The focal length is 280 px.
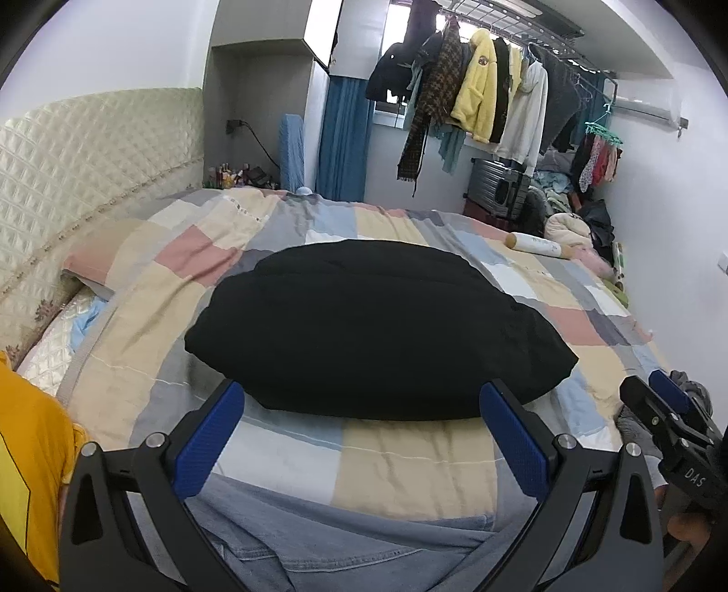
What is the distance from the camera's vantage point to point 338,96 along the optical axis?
1.762m

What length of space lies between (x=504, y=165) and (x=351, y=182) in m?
1.289

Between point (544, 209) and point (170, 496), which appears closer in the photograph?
point (170, 496)

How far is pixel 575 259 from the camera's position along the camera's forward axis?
1083 mm

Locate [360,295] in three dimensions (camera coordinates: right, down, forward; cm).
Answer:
(-0.1, -0.6, 34.4)

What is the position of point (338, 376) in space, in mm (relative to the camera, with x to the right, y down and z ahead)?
(-24, 83, 292)

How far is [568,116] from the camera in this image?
1077 mm

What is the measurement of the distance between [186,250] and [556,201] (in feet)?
7.748

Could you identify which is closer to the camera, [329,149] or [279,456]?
[279,456]

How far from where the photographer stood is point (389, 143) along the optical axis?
209.5 centimetres

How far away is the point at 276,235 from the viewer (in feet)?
2.460

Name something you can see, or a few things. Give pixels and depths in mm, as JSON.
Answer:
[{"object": "black garment", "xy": [373, 333], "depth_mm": 318}, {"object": "patchwork quilt", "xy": [410, 460], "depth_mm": 316}]

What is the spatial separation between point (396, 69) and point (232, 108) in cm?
106.1

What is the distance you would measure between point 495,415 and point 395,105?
245.0cm

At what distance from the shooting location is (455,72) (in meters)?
1.009

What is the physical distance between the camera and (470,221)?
1.134 meters

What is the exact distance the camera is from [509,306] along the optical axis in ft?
1.344

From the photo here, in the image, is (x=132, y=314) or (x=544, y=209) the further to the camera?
(x=544, y=209)
